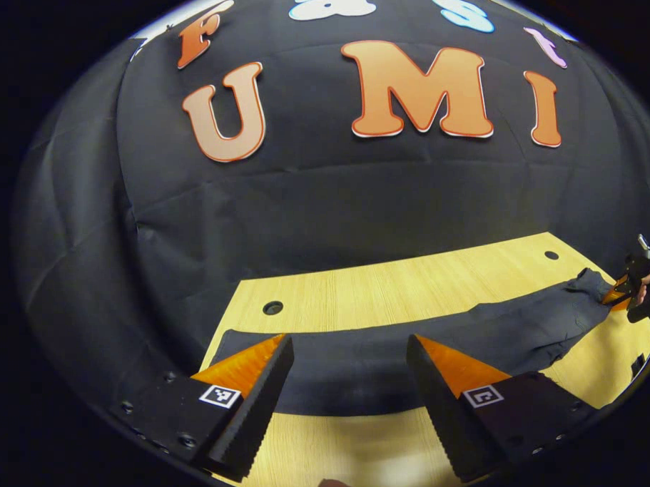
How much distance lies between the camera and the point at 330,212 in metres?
0.61

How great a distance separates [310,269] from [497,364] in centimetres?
59.6

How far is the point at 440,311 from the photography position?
43.2 cm

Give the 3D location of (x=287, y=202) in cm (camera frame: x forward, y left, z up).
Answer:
(60.6, 10.4, 12.7)

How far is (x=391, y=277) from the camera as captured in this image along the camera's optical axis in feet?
1.96

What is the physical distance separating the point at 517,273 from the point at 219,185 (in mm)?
885

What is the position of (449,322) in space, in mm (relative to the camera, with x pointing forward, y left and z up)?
(387, -247, -184)

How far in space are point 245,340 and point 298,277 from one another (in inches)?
11.74

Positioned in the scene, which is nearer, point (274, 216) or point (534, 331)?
point (534, 331)

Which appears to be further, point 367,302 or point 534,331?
point 367,302

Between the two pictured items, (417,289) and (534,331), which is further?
(417,289)

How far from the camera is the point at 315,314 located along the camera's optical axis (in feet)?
1.69

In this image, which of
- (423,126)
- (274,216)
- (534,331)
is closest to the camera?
(534,331)

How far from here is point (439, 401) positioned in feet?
0.24

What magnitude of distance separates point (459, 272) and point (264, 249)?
0.58 metres

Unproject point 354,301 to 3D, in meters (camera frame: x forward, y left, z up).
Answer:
(0.534, -0.069, -0.159)

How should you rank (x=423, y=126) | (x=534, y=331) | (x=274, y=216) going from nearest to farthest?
(x=534, y=331)
(x=423, y=126)
(x=274, y=216)

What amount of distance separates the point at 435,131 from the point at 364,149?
19.0cm

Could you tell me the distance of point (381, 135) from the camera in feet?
1.59

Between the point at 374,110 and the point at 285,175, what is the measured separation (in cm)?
29.0

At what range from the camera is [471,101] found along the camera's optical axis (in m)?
0.38

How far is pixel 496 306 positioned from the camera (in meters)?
0.37

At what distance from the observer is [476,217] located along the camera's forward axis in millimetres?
566
